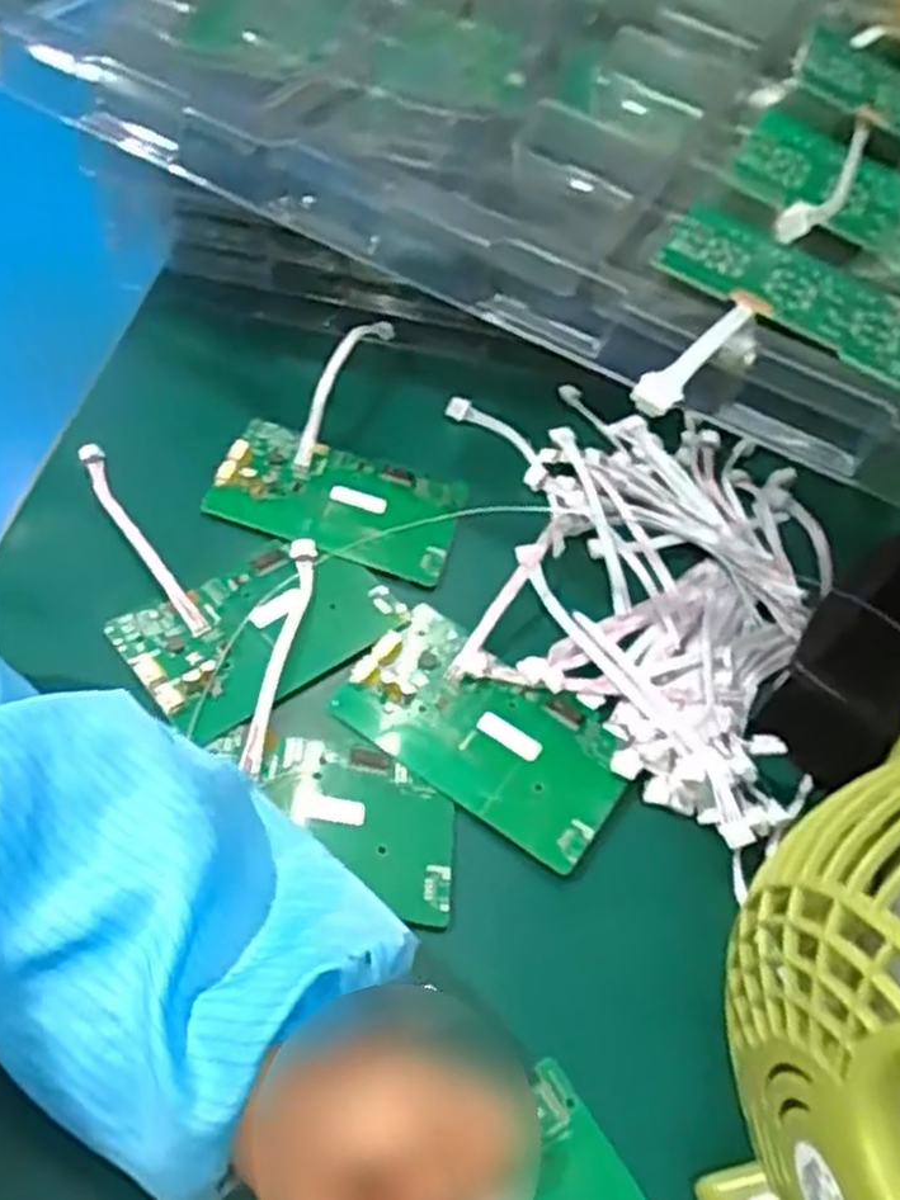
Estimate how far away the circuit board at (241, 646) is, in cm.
46.9
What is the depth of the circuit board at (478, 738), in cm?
44.7
